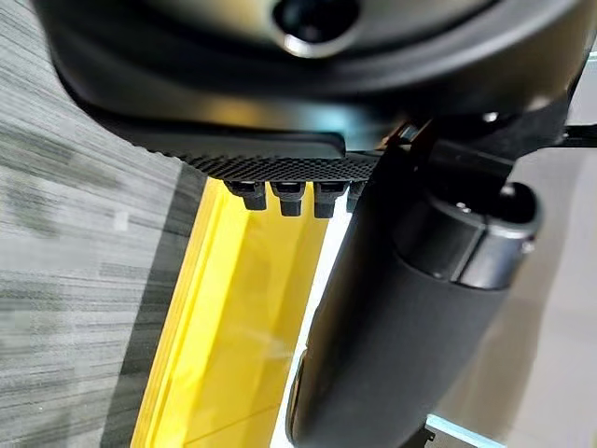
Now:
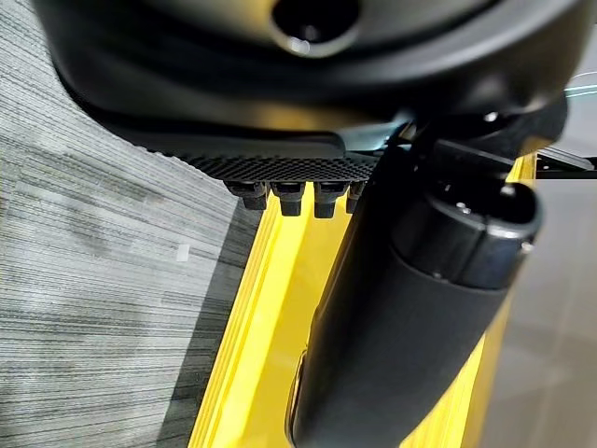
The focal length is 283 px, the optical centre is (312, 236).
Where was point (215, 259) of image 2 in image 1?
[159, 228]
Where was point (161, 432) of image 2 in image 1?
[112, 407]
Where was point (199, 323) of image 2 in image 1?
[146, 296]
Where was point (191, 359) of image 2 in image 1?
[140, 333]
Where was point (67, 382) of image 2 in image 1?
[1, 360]
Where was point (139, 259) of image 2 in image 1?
[69, 228]
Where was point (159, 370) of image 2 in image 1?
[103, 345]
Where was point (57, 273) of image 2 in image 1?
out of view
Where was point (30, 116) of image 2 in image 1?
out of view
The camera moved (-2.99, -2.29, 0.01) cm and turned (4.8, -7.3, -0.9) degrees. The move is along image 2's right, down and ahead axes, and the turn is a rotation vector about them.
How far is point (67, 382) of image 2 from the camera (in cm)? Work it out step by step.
Same point in image 1: (1, 360)
Lens distortion: too large to triangulate
Depth ≈ 54.3 cm
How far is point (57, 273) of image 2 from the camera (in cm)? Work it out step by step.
Same point in image 1: out of view, so can't triangulate
Depth ≈ 50.2 cm
